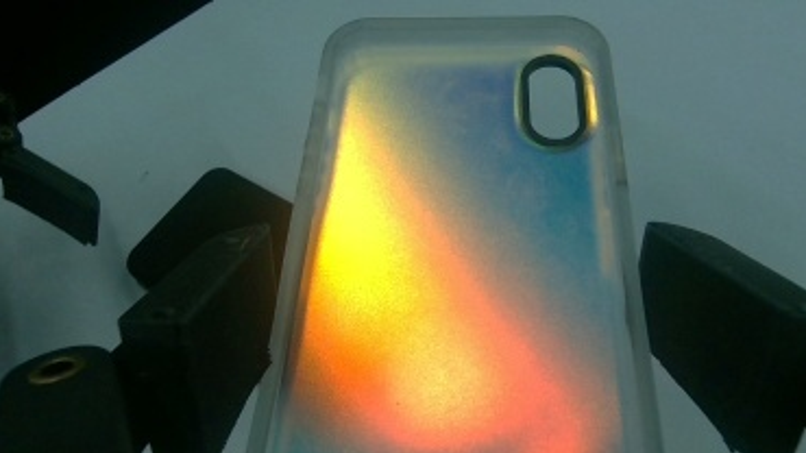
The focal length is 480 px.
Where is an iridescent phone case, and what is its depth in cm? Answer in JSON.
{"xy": [452, 327], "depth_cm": 8.9}
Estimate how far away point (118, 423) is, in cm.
5.5
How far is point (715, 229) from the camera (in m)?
0.19
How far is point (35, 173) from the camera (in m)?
0.18
